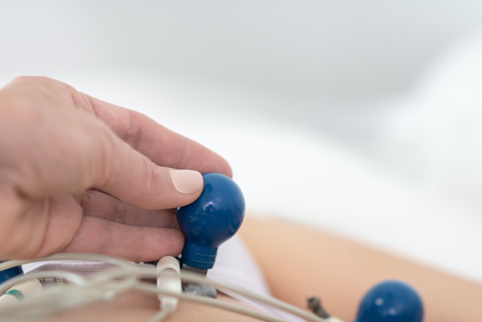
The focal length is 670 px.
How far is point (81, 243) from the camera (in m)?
0.287
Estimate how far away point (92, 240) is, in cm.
28.8
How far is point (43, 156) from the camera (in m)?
0.239
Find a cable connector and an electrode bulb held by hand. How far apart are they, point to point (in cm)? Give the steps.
Cable connector: pixel (168, 281), depth ≈ 25.9 cm
Electrode bulb held by hand: pixel (209, 226), depth ≈ 27.6 cm
Offset across the image ≈ 2.7 cm
Depth offset = 27.6 - 25.9 = 1.7 cm
Total distance = √(offset across the image² + depth offset²) = √(2.7² + 1.7²) = 3.2 cm
